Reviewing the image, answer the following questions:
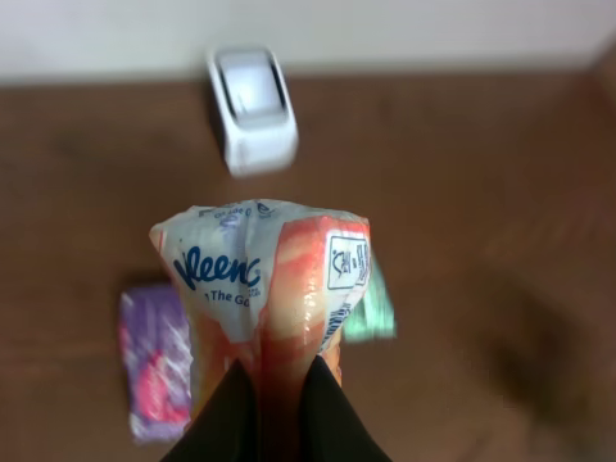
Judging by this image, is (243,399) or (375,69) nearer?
(243,399)

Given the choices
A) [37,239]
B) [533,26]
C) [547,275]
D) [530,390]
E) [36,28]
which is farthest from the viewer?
[533,26]

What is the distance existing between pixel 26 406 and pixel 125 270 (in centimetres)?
14.5

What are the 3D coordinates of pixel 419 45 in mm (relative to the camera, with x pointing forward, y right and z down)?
(675, 175, -295)

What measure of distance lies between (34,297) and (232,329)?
382 mm

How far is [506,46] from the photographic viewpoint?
0.76m

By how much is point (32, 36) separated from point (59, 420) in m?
0.40

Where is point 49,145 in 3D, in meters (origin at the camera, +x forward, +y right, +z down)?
(0.443, -0.290, -0.096)

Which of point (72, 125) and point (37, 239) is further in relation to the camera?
point (72, 125)

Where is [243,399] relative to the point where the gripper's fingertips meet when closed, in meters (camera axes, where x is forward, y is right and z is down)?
(-0.023, -0.003, -0.005)

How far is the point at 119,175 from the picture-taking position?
0.46 meters

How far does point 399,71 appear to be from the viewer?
683 mm

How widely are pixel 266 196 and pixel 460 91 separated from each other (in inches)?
16.13

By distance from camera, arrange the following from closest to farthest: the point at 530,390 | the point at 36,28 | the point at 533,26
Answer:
the point at 36,28 → the point at 530,390 → the point at 533,26

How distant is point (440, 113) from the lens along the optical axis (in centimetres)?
66.9

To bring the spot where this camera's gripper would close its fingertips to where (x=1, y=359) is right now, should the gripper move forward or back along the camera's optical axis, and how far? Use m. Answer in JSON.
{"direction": "forward", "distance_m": 0.250}

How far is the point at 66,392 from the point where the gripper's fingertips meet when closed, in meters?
0.35

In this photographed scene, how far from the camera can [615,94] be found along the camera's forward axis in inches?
33.49

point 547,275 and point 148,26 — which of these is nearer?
point 148,26

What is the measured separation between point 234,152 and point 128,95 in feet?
0.54

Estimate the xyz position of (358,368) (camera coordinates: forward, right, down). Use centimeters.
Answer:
(44.8, 5.3, 14.7)

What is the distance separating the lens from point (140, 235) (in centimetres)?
43.4

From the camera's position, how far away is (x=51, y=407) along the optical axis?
34.3cm

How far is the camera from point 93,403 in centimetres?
35.5

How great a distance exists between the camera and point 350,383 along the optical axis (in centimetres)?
44.0

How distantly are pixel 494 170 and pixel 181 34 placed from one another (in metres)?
0.48

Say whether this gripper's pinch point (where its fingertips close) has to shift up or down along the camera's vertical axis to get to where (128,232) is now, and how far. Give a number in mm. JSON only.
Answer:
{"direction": "up", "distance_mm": 32}
